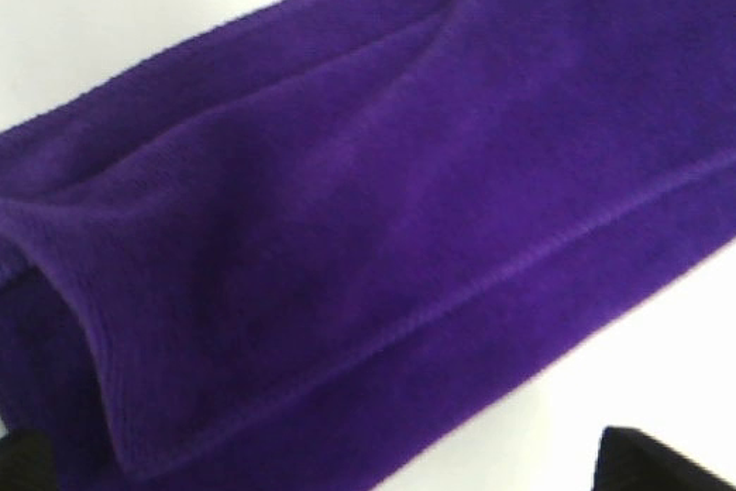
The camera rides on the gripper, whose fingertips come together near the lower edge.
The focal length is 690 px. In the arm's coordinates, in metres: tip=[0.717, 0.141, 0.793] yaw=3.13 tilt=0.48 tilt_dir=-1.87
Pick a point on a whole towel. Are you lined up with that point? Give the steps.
Whole towel: pixel (260, 264)
Going straight down, the gripper lands at: (293, 448)
Error right in the image ~ -0.009 m
Error up in the image ~ 0.043 m
Image right, in the arm's axes = (cos(yaw), sin(yaw)) = (cos(3.13), sin(3.13)) = (-1.000, 0.012)
Image up, in the arm's axes = (-sin(yaw), cos(yaw)) = (-0.012, -1.000)
Move = error right * image right + error up * image up = -0.009 * (-1.000, 0.012) + 0.043 * (-0.012, -1.000) = (0.008, -0.043) m
Goal = tip + move = (0.717, 0.141) + (0.008, -0.043) = (0.725, 0.098) m
Distance to move = sqrt(0.008**2 + (-0.043)**2) = 0.044 m
Lined up (within 0.02 m)? 0.044 >= 0.02, so no
